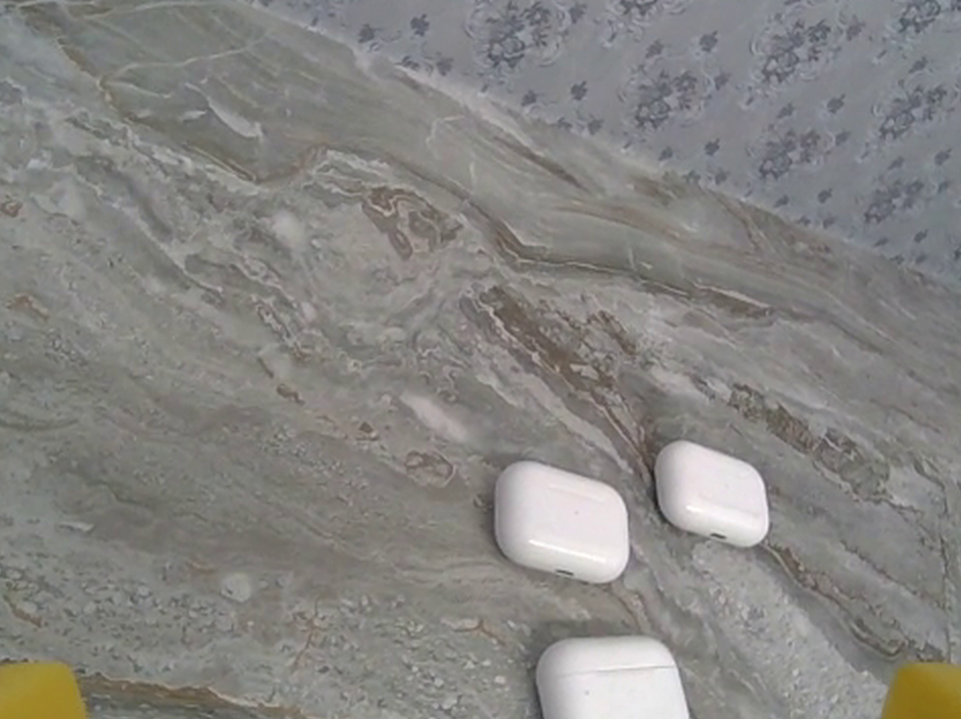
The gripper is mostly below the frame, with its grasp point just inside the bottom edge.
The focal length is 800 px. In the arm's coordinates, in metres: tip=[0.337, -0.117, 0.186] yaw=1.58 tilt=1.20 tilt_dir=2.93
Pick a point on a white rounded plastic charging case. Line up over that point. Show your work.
White rounded plastic charging case: pixel (614, 707)
Spot straight below the gripper: below the picture
Gap right in the picture ≈ 0.135 m
Gap up in the picture ≈ 0.063 m
Picture right, in the arm's axes = (cos(yaw), sin(yaw)) = (cos(1.58), sin(1.58)) = (-0.009, 1.000)
Picture up, in the arm's axes = (-sin(yaw), cos(yaw)) = (-1.000, -0.009)
Move = gap right * picture right + gap up * picture up = 0.135 * (-0.009, 1.000) + 0.063 * (-1.000, -0.009) = (-0.064, 0.134) m
Goal = tip + move = (0.337, -0.117) + (-0.064, 0.134) = (0.273, 0.017) m
Distance to move = sqrt((-0.064)^2 + 0.134^2) = 0.148 m
Lined up to begin with (within 0.02 m)? 0.148 >= 0.02, so no
